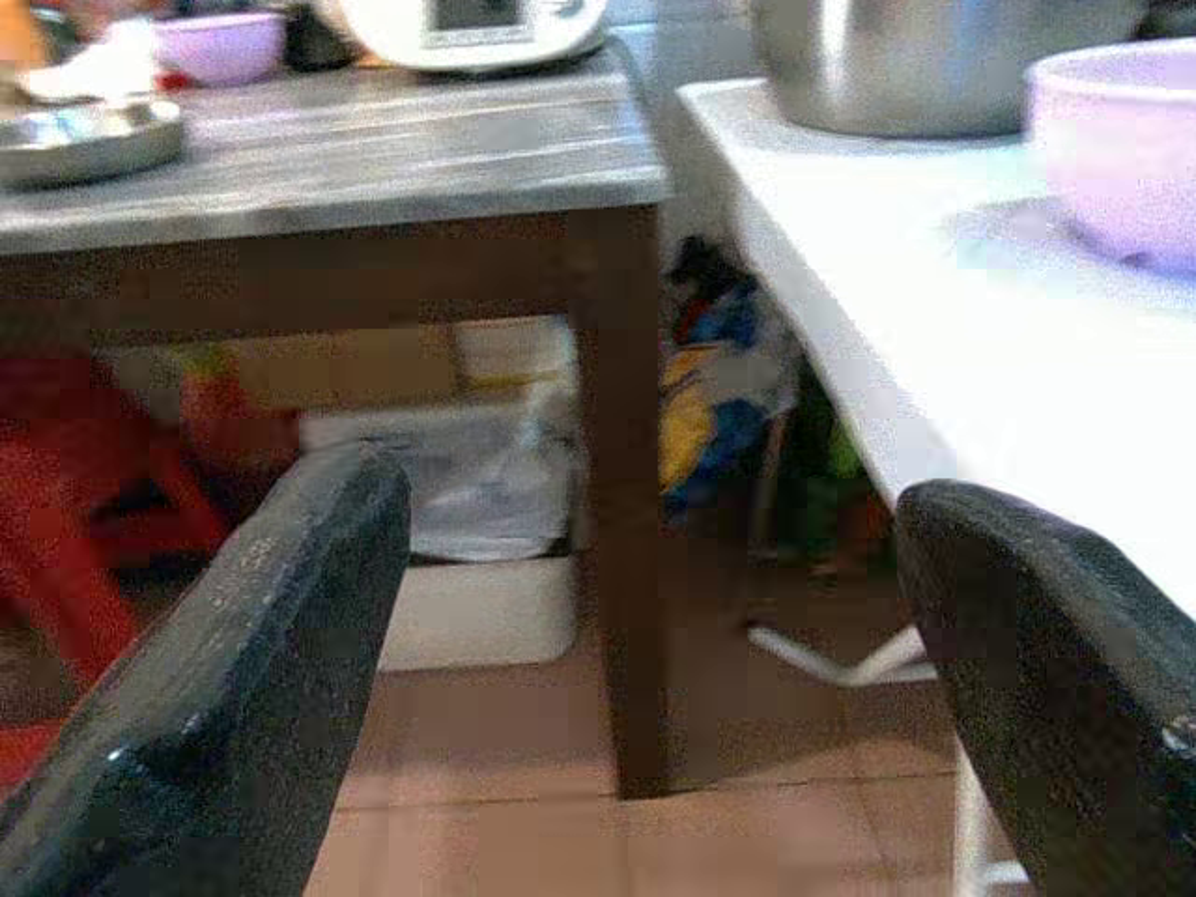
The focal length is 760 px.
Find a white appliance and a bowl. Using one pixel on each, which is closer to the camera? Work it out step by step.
White appliance: pixel (425, 36), depth: about 74.8 cm
Bowl: pixel (221, 51), depth: about 83.6 cm
Compare the depths: 74.8 < 83.6
Answer: white appliance
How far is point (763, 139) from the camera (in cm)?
50.8
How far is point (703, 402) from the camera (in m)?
0.85
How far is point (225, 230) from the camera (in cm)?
44.3
